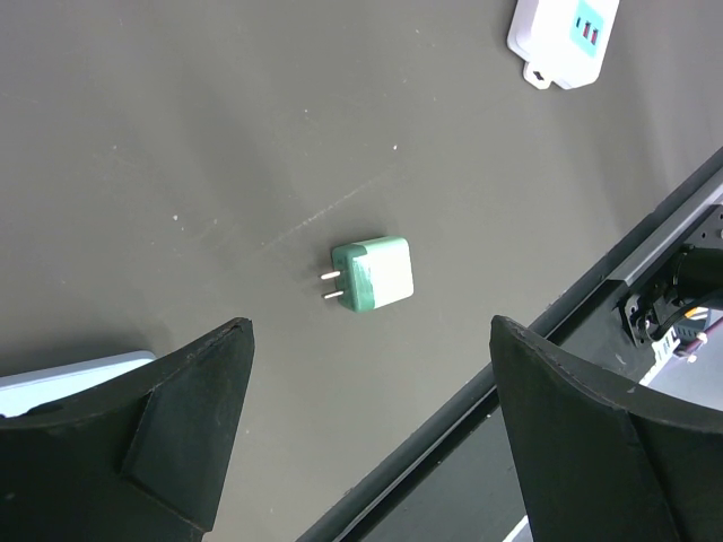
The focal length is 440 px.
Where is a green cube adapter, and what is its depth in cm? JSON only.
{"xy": [373, 270], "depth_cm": 27.3}
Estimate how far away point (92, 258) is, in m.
0.223
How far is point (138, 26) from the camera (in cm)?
22.0
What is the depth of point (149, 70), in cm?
22.4
